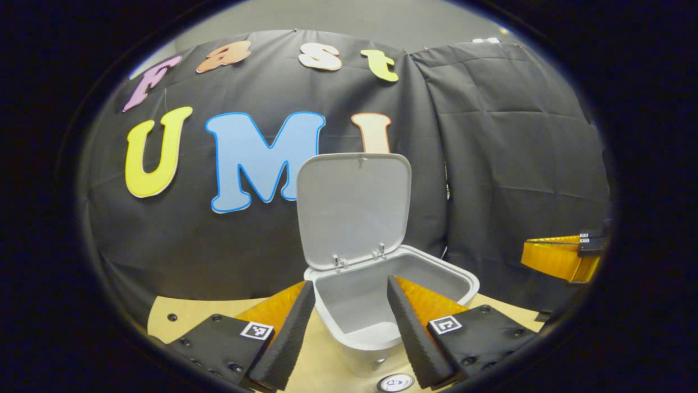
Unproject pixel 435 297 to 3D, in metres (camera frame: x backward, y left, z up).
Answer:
(-0.096, -0.061, -0.079)

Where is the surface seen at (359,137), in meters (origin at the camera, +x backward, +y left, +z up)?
(-0.781, -0.048, 0.308)

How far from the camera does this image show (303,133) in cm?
66.1

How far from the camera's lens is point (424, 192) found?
0.91 m

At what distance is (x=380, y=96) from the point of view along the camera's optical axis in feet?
2.66

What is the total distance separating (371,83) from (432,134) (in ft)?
1.50

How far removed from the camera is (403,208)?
0.43 m

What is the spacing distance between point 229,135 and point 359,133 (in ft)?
1.83

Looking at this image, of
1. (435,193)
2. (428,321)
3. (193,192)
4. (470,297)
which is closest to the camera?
(428,321)

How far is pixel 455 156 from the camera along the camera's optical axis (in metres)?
0.80

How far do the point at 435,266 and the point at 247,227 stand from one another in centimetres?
63.4

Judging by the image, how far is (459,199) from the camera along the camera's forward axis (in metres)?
0.82

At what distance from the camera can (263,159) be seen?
59.1 centimetres

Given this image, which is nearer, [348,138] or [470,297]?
[470,297]

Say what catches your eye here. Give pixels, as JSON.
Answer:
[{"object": "garbage bin", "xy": [345, 332]}, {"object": "black cloth wall", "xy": [502, 163]}, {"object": "lid", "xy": [352, 208]}, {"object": "small round disc", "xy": [394, 383]}, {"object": "wooden worktop", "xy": [315, 366]}]

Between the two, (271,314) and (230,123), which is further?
(230,123)

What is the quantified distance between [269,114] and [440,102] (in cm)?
87.4

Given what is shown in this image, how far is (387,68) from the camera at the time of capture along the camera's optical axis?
2.542 ft
